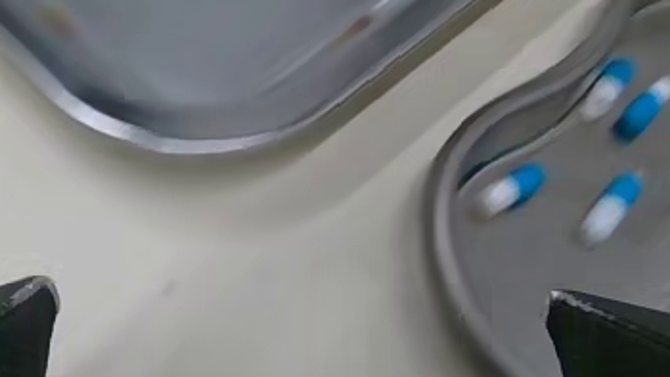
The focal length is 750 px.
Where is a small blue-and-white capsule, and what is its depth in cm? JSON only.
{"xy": [521, 184], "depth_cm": 19.0}
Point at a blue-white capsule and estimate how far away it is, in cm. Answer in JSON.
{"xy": [615, 79], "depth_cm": 20.9}
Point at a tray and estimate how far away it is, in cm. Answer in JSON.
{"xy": [215, 31], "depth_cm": 21.9}
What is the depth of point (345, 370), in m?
0.177
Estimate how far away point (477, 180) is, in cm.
19.4
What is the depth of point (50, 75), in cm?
18.1
